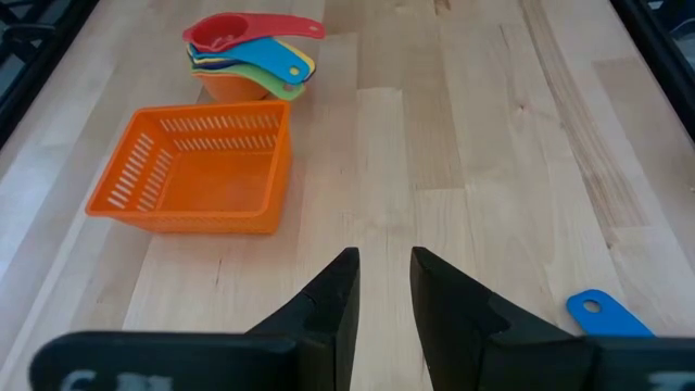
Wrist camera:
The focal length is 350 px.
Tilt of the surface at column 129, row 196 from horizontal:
81 deg
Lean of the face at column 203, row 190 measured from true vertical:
90 deg
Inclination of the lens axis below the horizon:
58 deg
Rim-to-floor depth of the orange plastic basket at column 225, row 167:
5.5 cm
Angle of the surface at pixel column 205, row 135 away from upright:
10 deg
